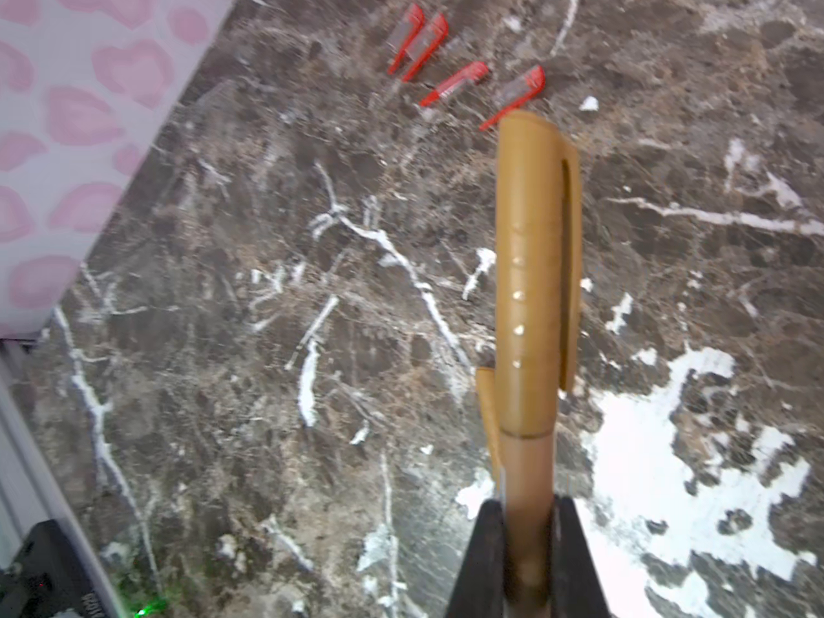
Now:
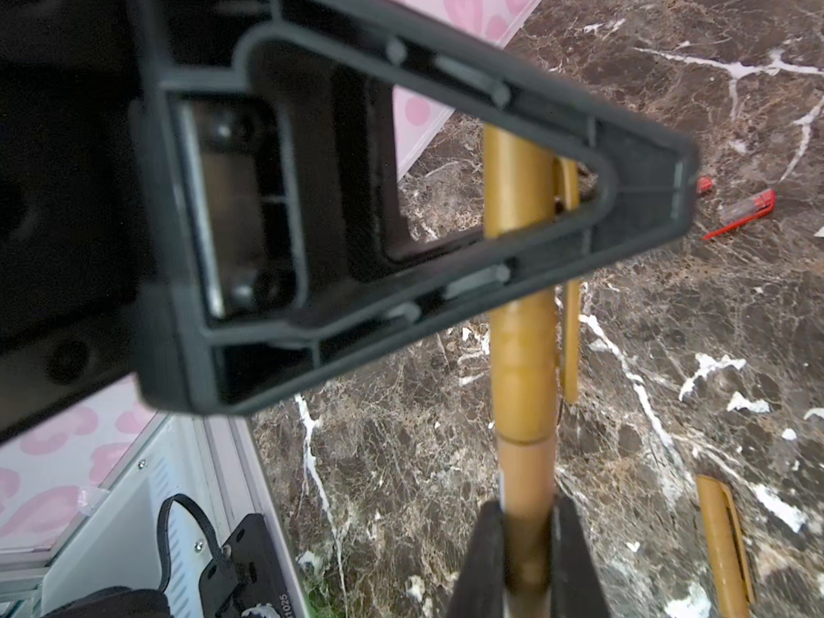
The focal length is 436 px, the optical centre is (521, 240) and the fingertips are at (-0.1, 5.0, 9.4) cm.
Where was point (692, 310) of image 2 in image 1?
[473, 206]
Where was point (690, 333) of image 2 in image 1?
[472, 230]
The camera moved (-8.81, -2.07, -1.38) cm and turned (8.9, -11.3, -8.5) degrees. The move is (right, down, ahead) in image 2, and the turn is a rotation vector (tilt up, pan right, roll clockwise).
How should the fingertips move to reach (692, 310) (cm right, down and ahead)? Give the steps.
Match in image 1: (473, 206)
Lens distortion: small
With the camera's turn undone = (473, 206) rotated by (-8.9, 11.3, 8.5) degrees = (560, 274)
Disparity in x = 560 - 692 = -132 px
Pixels from centre = 560 - 521 = 39 px
Depth = (focal length × move right - pixels from centre × move ahead) / disparity = (436 × (-8.81) - 39 × (-1.38)) / (-132) = (-3841.16 - (-53.82)) / (-132) = -3787.34 / (-132) = 28.7 cm
Right of the camera ≈ 11.2 cm
Down from the camera ≈ 4.3 cm
Offset = (right, down, depth) - fingertips = (11.2, 4.3, 28.7) - (-0.1, 5.0, 9.4) = (11.3, -0.7, 19.3) cm
Between the fingers? no
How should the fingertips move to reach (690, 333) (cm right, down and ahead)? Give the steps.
Match in image 1: (472, 230)
Lens distortion: small
With the camera's turn undone = (472, 230) rotated by (-8.9, 11.3, 8.5) degrees = (555, 297)
Disparity in x = 555 - 690 = -135 px
Pixels from centre = 555 - 521 = 34 px
Depth = (focal length × move right - pixels from centre × move ahead) / disparity = (436 × (-8.81) - 34 × (-1.38)) / (-135) = (-3841.16 - (-46.92)) / (-135) = -3794.24 / (-135) = 28.1 cm
Right of the camera ≈ 10.9 cm
Down from the camera ≈ 5.6 cm
Offset = (right, down, depth) - fingertips = (10.9, 5.6, 28.1) - (-0.1, 5.0, 9.4) = (11.0, 0.6, 18.7) cm
Between the fingers? no
